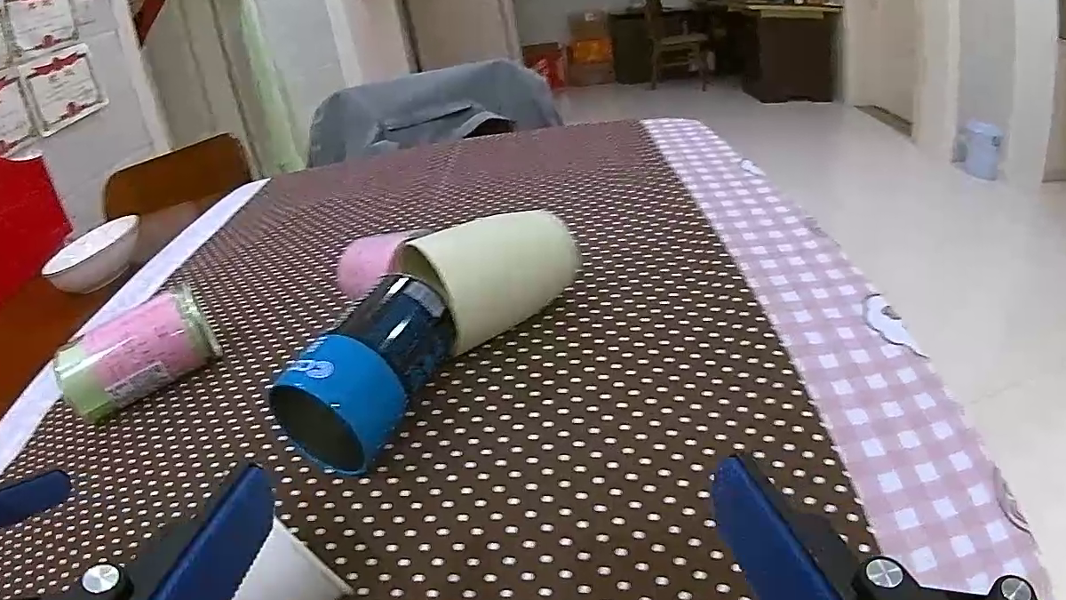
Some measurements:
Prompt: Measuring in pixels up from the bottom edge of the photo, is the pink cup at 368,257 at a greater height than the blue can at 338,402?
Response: yes

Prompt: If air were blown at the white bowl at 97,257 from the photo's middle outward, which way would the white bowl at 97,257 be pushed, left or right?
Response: left

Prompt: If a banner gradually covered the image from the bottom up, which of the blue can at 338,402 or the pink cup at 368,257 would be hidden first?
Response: the blue can

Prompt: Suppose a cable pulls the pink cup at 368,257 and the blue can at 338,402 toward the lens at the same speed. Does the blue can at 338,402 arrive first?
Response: yes

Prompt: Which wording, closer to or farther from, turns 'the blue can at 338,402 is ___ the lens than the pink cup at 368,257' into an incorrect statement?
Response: farther from

